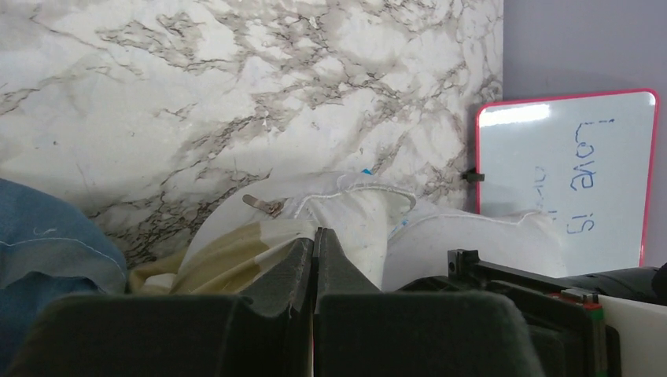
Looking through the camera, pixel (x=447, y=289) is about 19.6cm away.
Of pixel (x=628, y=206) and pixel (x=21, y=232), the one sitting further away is pixel (x=628, y=206).
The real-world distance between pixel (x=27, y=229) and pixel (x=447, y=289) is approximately 24.0cm.
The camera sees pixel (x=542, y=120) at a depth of 58.1cm.
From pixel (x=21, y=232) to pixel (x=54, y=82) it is 9.3cm.
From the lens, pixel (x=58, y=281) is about 19.6cm away.
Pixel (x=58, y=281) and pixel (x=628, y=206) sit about 80.1cm from each other.
